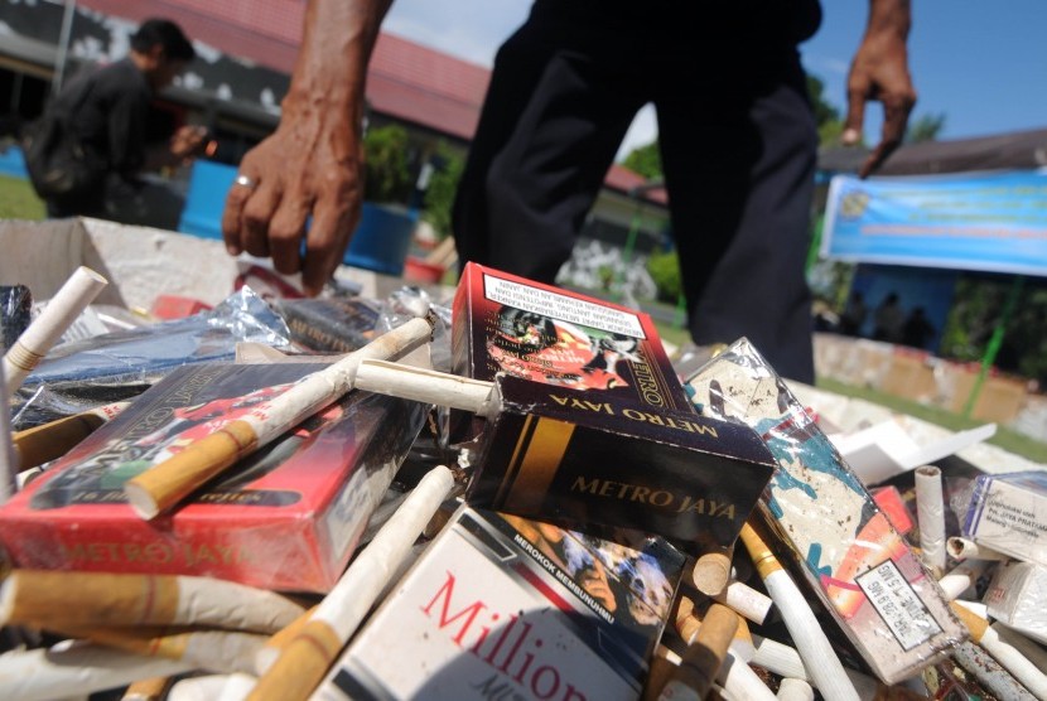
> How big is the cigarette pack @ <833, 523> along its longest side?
About 8.0 cm.
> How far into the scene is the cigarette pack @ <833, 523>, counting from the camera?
About 20.2 cm.
